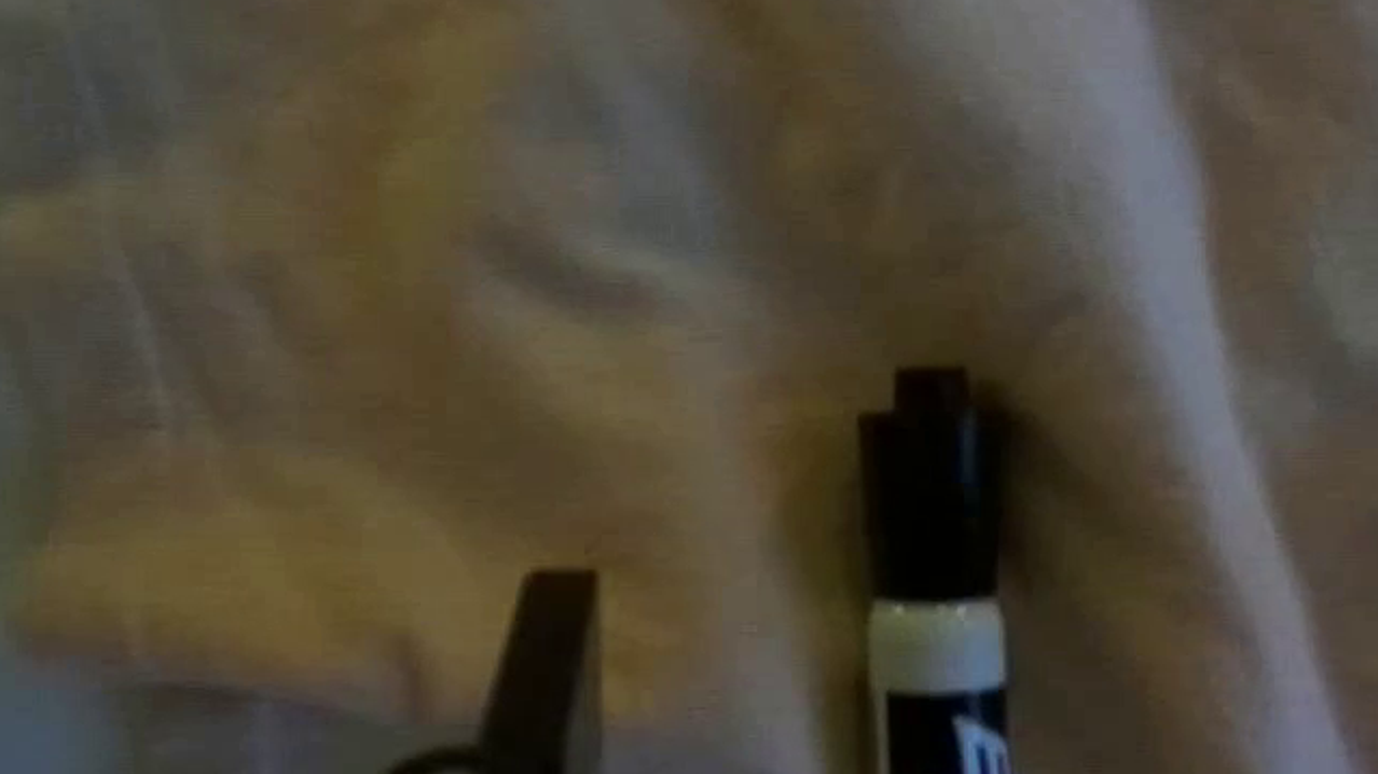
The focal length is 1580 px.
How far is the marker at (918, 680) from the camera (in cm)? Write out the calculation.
True size ≈ 1.8 cm
Endpoints: (868, 682), (1008, 677)
Size in the image = √((1008 - 868)² + (682 - 677)²) = 140 px
Depth = focal length · true size / size in the image = 1580 · 1.8 / 140 = 20.3 cm
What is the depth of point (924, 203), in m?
0.200
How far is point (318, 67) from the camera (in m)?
0.223
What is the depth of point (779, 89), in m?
0.205
